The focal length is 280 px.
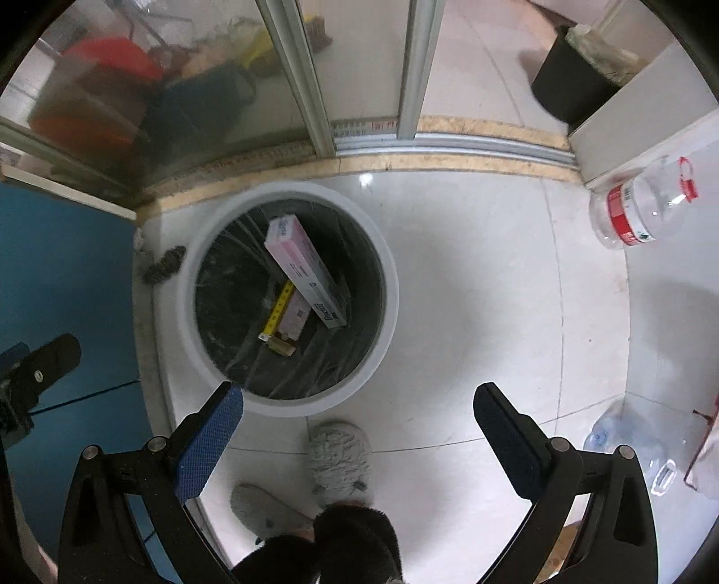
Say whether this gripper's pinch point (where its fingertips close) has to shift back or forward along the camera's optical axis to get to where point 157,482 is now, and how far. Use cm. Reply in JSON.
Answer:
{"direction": "back", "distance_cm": 8.2}

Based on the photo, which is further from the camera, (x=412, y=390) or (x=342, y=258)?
(x=412, y=390)

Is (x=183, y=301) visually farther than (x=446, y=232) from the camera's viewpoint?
No

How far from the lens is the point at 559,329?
0.519 meters

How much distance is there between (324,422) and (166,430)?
416 mm

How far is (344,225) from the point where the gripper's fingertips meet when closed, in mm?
202

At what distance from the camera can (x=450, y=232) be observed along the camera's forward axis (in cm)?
52.6

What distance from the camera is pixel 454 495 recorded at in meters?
0.532

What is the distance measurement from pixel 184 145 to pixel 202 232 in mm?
333

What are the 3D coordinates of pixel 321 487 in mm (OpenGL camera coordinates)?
(-75, -367, -476)

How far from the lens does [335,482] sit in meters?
0.460

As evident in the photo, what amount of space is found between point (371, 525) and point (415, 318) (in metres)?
0.410

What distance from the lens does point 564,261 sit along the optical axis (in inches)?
20.35

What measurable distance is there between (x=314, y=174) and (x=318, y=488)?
0.655 meters

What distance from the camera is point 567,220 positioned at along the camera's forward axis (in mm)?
515

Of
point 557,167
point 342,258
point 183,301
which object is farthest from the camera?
point 557,167

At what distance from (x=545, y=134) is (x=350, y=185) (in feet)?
1.860

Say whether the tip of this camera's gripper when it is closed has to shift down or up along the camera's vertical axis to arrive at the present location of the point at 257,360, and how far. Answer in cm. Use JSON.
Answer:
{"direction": "down", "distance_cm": 3.6}

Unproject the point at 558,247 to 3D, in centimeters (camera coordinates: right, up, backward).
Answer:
(46.8, 13.9, -51.7)

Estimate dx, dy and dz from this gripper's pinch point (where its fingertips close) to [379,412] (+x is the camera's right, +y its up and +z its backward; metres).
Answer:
(0.041, -0.176, -0.404)

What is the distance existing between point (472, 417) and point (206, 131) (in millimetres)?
794

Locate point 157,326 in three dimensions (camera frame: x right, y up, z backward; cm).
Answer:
(-47.7, -4.7, -53.7)

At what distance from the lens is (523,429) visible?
71 millimetres

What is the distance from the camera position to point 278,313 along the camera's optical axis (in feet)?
1.287

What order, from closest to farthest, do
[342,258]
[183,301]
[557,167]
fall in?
[183,301] → [342,258] → [557,167]

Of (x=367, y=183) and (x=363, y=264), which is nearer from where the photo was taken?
(x=363, y=264)

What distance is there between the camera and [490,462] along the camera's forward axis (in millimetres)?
529
